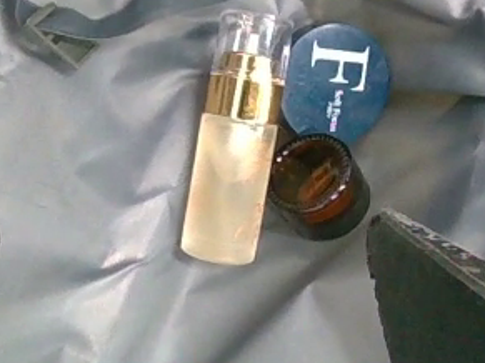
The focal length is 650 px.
If the blue lid and the bottle @ (237, 130) were swept rightward together in the camera's view, which of the blue lid or the bottle @ (237, 130) would be at the back, liable to be bumped from behind? The bottle.
Suppose the arm on whichever side of the frame is closer handles the blue lid. Is that the left-side arm? No.
